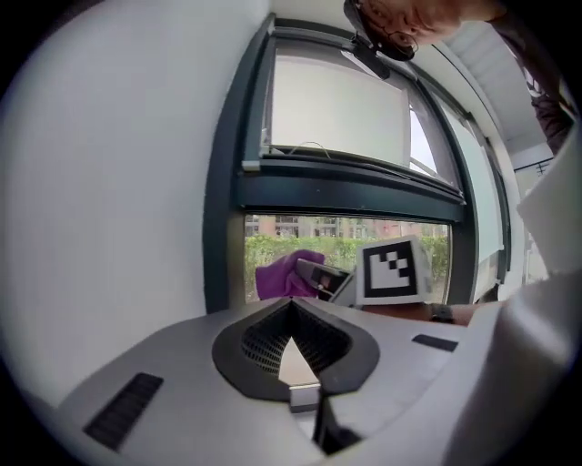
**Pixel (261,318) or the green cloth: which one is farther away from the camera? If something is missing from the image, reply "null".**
null

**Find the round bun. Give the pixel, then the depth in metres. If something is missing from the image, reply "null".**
null

